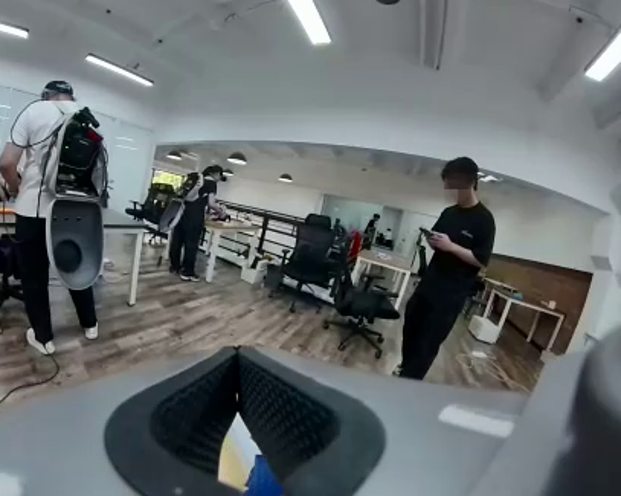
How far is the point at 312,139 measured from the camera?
3.269 meters

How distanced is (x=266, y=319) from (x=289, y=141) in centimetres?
263.7

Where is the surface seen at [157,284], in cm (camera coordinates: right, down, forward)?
(-167.3, 44.4, 218.3)

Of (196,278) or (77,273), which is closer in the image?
(77,273)

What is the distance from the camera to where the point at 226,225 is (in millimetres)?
2941

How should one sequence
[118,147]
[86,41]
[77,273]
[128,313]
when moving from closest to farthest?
[77,273] → [128,313] → [86,41] → [118,147]

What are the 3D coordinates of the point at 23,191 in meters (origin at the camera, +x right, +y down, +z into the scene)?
(-1.347, -0.268, 0.533)

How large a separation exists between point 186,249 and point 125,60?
426.4 centimetres

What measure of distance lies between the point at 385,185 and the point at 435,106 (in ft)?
8.657

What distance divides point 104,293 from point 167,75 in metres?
4.784

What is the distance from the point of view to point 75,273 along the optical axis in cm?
72.1

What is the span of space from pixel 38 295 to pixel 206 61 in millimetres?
4755

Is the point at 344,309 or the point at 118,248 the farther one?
the point at 118,248

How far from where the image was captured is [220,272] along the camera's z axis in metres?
3.241

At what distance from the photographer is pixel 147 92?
364.5cm

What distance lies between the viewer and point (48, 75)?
1.652 meters

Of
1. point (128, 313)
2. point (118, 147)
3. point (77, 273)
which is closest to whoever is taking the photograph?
point (77, 273)

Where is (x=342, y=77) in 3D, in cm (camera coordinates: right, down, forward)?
(61.6, -248.6, 302.5)

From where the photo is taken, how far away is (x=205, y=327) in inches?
69.81

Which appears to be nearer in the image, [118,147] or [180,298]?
[180,298]

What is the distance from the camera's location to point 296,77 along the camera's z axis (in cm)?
323.0

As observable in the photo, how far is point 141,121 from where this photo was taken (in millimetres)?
3852

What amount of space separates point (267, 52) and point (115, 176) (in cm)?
412.8
